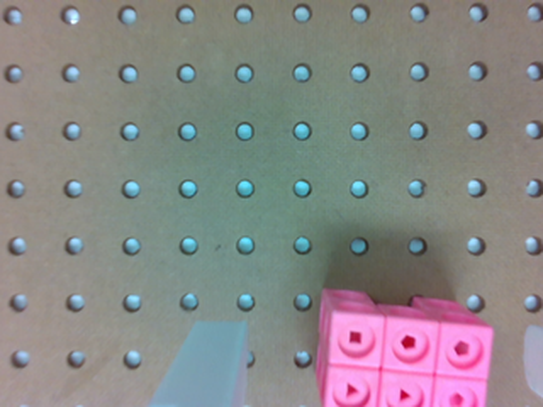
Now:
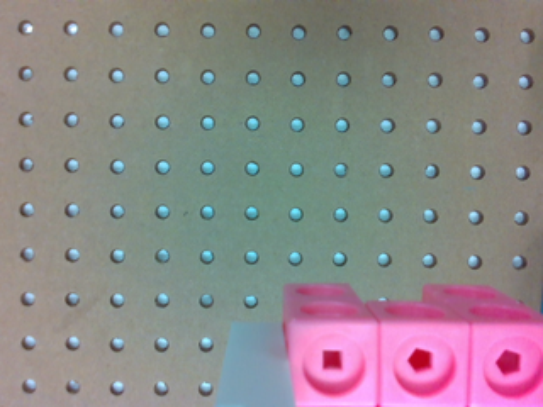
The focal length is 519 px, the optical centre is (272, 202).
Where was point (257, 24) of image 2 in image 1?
[306, 4]
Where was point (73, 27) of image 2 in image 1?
[73, 14]
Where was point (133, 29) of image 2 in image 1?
[148, 15]
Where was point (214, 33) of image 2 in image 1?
[252, 16]
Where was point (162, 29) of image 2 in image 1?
[185, 14]
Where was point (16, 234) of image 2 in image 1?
[3, 278]
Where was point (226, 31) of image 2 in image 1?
[267, 14]
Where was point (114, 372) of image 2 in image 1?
out of view
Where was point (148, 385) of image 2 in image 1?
out of view
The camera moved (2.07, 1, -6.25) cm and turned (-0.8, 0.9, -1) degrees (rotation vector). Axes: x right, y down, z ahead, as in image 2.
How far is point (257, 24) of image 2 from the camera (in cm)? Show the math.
Match in image 1: (306, 4)
Lens distortion: small
With the camera's turn undone = (306, 4) rotated by (0.8, -0.9, 1) degrees = (302, -4)
Parallax in x = 302 - 257 = 45 px
Pixels from centre = 302 - 272 = 30 px
Depth = (focal length * move right - pixels from centre * move ahead) / parallax = (519 * 2.07 - 30 * (-6.25)) / 45 = (1074.33 - (-187.5)) / 45 = 1261.83 / 45 = 28.0 cm
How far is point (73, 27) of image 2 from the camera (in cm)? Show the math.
Match in image 1: (73, 14)
Lens distortion: small
With the camera's turn undone = (73, 14) rotated by (0.8, -0.9, 1) degrees = (66, 1)
Parallax in y = 1 - 27 = -26 px
Pixels from centre = 1 - 202 = -201 px
Depth = (focal length * move down - pixels from centre * move ahead) / parallax = (519 * 1 - (-201) * (-6.25)) / (-26) = (519 - 1256.25) / (-26) = -737.25 / (-26) = 28.4 cm
